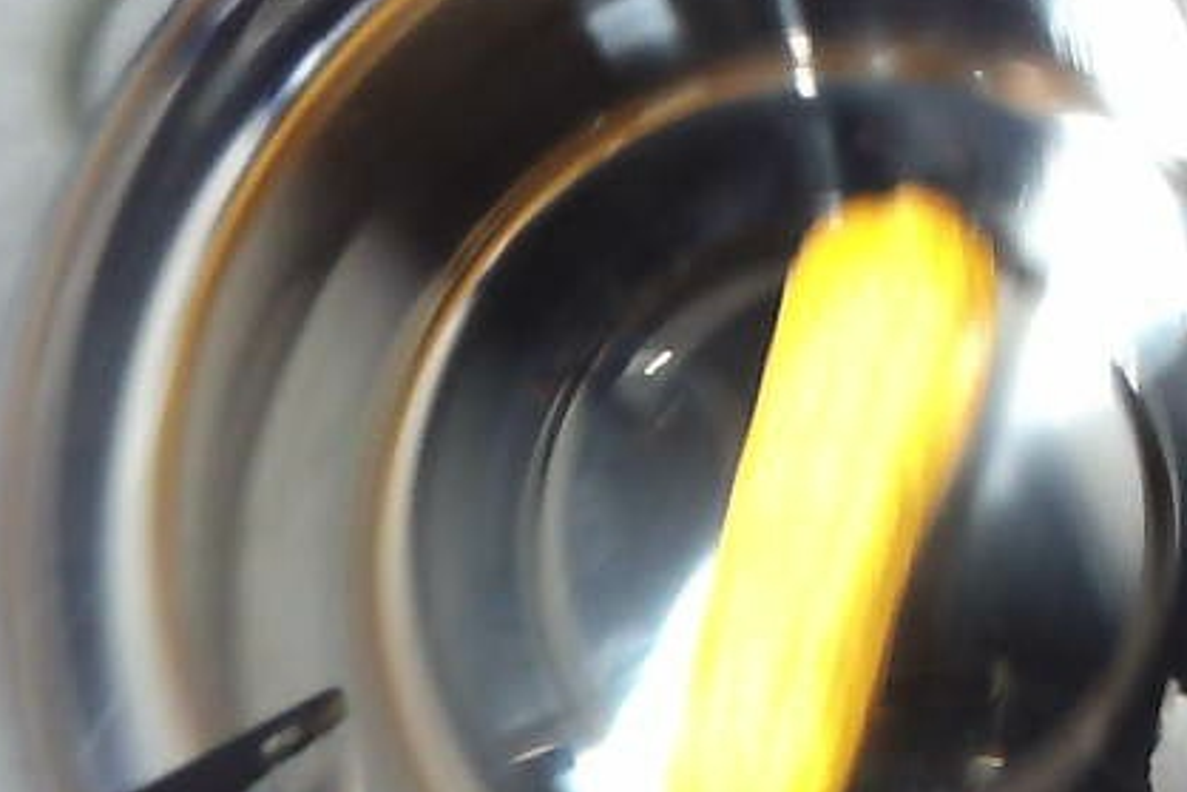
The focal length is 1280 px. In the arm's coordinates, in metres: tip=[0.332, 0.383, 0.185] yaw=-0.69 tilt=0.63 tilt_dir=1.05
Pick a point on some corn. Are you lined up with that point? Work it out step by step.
Corn: pixel (884, 336)
Going straight down, the gripper lands at: (809, 752)
Offset right in the image ~ 0.014 m
Offset up in the image ~ 0.071 m
Image right, in the arm's axes = (cos(yaw), sin(yaw)) = (cos(-0.69), sin(-0.69)) = (0.771, -0.637)
Image up, in the arm's axes = (-sin(yaw), cos(yaw)) = (0.637, 0.771)
Move = offset right * image right + offset up * image up = 0.014 * (0.771, -0.637) + 0.071 * (0.637, 0.771) = (0.056, 0.046) m
New position = tip + move = (0.332, 0.383) + (0.056, 0.046) = (0.388, 0.429) m
Distance to move = sqrt(0.056**2 + 0.046**2) = 0.072 m
Lined up (within 0.02 m)? 0.072 >= 0.02, so no
